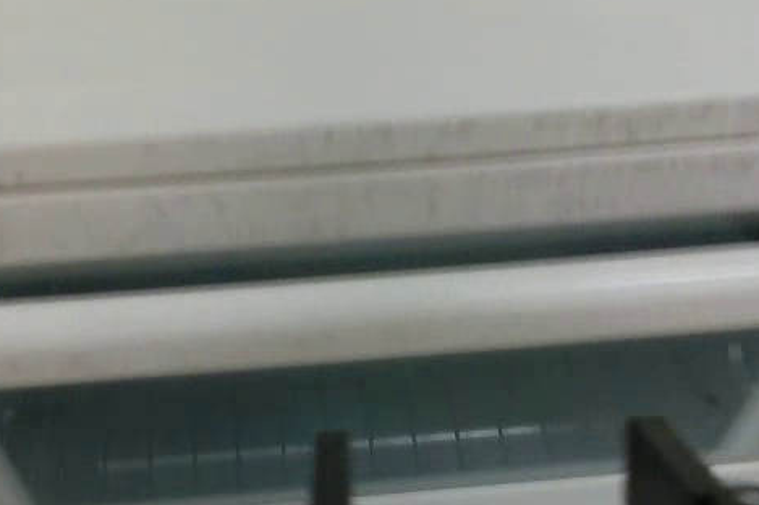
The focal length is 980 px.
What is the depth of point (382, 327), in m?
0.280
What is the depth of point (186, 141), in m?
0.273
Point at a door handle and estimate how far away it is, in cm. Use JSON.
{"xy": [340, 324], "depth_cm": 27.7}
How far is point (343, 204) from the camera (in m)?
0.296
